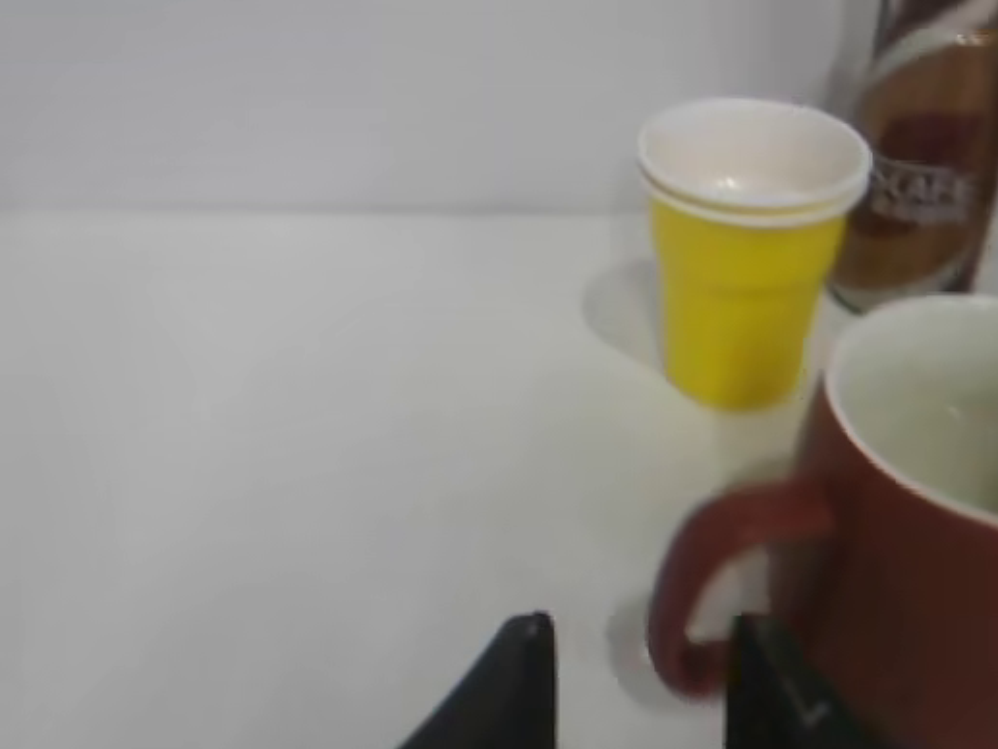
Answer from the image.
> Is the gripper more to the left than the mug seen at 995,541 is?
Yep.
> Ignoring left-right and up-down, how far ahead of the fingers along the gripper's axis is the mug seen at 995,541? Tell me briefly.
About 0.060 m, forward only.
